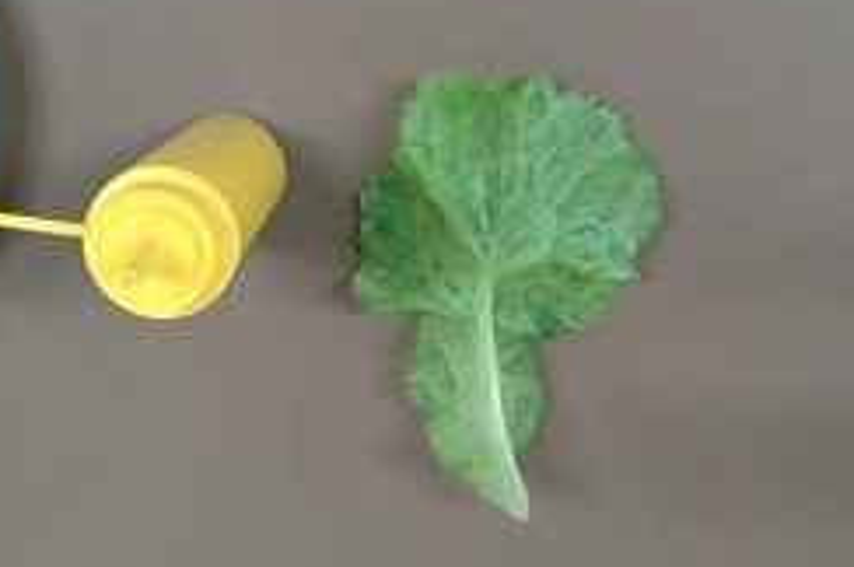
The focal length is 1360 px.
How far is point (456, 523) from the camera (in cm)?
57.1
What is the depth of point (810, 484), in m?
0.564
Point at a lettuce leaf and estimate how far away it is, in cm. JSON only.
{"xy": [512, 208], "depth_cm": 52.9}
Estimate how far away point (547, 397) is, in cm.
56.1
